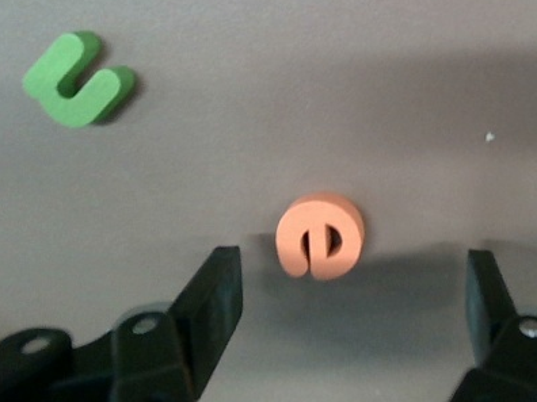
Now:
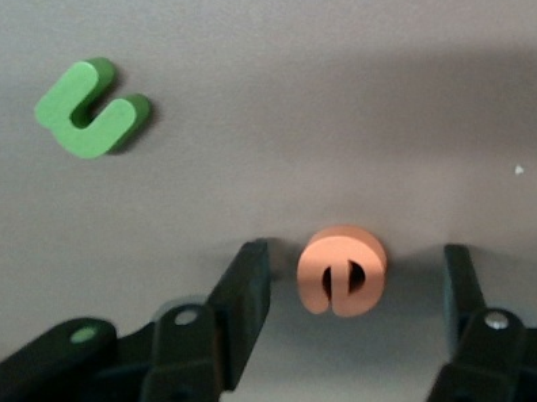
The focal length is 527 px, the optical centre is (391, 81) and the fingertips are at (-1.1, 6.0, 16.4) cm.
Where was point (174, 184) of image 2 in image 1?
[157, 154]
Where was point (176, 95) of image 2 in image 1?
[160, 67]
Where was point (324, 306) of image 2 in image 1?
[303, 269]
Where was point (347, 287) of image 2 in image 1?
[325, 251]
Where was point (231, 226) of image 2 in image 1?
[212, 196]
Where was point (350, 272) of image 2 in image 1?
[328, 236]
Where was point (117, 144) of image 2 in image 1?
[102, 114]
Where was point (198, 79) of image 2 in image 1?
[181, 51]
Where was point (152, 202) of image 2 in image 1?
[136, 171]
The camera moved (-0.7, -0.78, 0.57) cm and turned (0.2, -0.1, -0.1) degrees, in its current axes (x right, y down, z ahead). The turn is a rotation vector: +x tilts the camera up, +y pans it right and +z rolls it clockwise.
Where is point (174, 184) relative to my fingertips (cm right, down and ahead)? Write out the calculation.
In image 1: (157, 154)
Lens distortion: small
Corrected for the turn = (157, 154) rotated by (-0.2, 0.1, 0.1) degrees = (158, 155)
Disparity in y = 155 - 184 = -29 px
Pixels from centre = 155 - 81 = 74 px
Depth = (focal length · move down - pixels from centre · move ahead) / disparity = (527 · (-0.78) - 74 · 0.57) / (-29) = (-411.06 - 42.18) / (-29) = -453.24 / (-29) = 15.6 cm
Right of the camera = (x - centre x) · depth / focal length = (174 - 391) · 15.6 / 527 = -6.4 cm
Down from the camera = (y - centre y) · depth / focal length = (184 - 81) · 15.6 / 527 = 3.0 cm
Offset = (right, down, depth) - fingertips = (-6.4, 3.0, 15.6) - (-1.1, 6.0, 16.4) = (-5.3, -3.0, -0.8) cm
Between the fingers? no
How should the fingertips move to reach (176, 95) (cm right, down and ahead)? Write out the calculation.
In image 1: (160, 67)
Lens distortion: small
Corrected for the turn = (160, 67) rotated by (-0.2, 0.1, 0.1) degrees = (161, 68)
Disparity in y = 68 - 95 = -27 px
Pixels from centre = 68 - 81 = -13 px
Depth = (focal length · move down - pixels from centre · move ahead) / disparity = (527 · (-0.78) - (-13) · 0.57) / (-27) = (-411.06 - (-7.41)) / (-27) = -403.65 / (-27) = 14.9 cm
Right of the camera = (x - centre x) · depth / focal length = (176 - 391) · 14.9 / 527 = -6.1 cm
Down from the camera = (y - centre y) · depth / focal length = (95 - 81) · 14.9 / 527 = 0.4 cm
Offset = (right, down, depth) - fingertips = (-6.1, 0.4, 14.9) - (-1.1, 6.0, 16.4) = (-5.0, -5.6, -1.5) cm
Between the fingers? no
